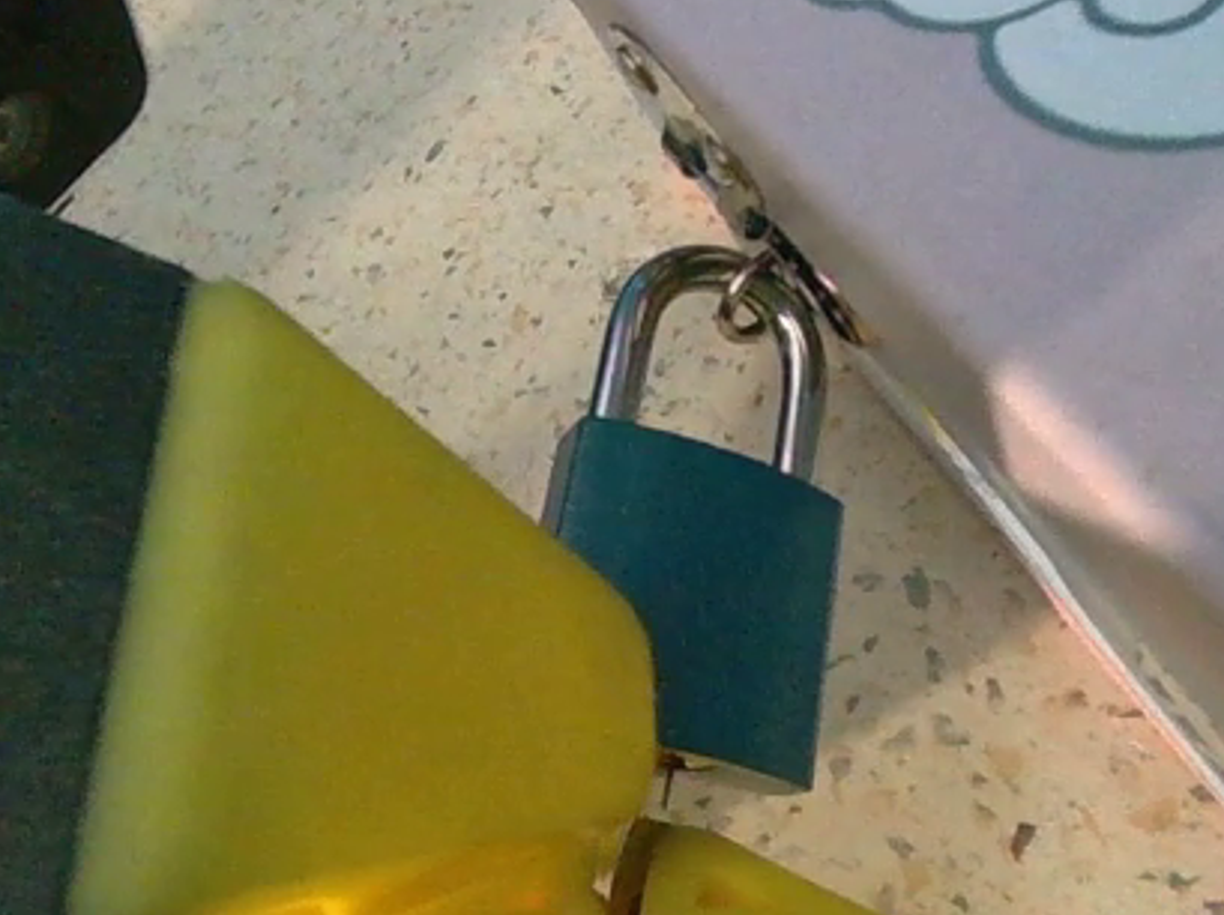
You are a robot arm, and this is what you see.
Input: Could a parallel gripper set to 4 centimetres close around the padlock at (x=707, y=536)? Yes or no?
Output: yes
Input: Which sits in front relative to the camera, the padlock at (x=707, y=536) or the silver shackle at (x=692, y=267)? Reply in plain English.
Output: Comparing how far the padlock at (x=707, y=536) and the silver shackle at (x=692, y=267) are from the camera, the nearer is the padlock.
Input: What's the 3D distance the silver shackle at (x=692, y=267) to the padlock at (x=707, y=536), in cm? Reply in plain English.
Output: The vector from the silver shackle at (x=692, y=267) to the padlock at (x=707, y=536) has a length of 3.2 centimetres.
